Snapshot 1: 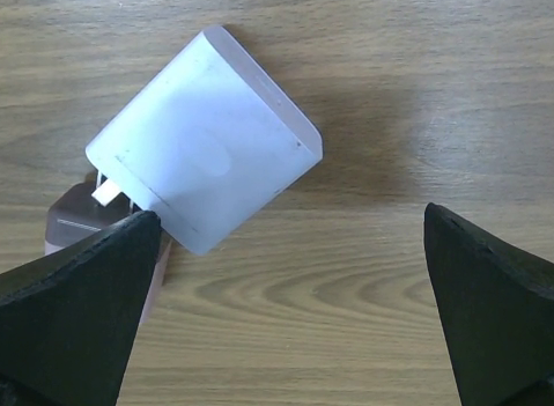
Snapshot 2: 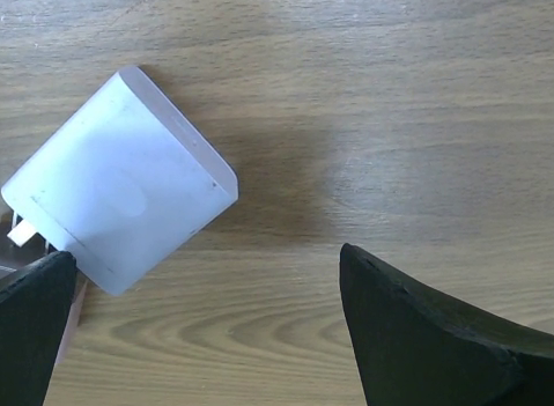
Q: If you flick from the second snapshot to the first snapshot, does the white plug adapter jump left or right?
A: Right
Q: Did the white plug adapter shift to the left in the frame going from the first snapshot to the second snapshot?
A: Yes
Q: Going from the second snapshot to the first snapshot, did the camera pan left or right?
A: Left
